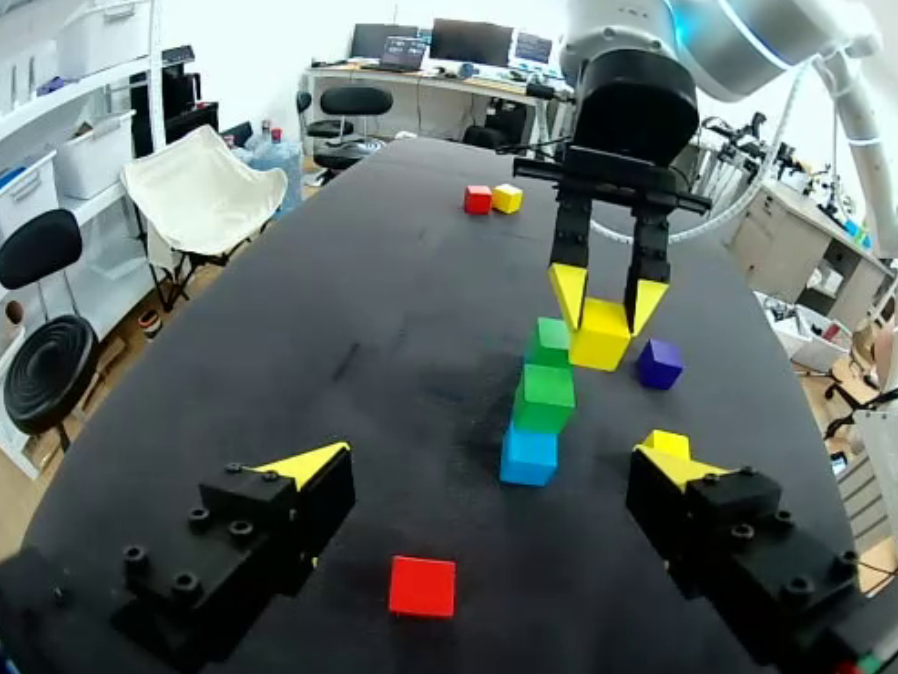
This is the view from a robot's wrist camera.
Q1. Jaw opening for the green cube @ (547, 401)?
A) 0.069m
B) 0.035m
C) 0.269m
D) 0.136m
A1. B)

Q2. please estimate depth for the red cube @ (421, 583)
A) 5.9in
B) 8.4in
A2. A)

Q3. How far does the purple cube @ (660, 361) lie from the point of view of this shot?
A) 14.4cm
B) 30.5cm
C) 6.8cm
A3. B)

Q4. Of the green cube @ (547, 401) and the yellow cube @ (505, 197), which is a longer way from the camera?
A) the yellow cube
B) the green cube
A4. A)

